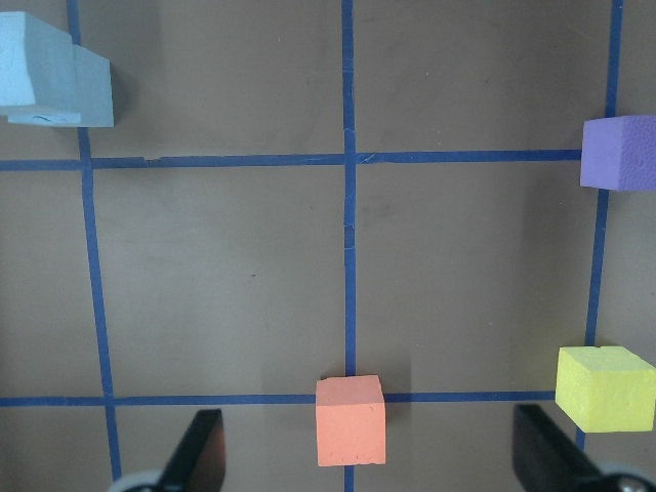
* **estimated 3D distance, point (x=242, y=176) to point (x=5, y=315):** 0.274 m
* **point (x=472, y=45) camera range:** 0.422 m
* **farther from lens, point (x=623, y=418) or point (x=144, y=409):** Point (x=144, y=409)
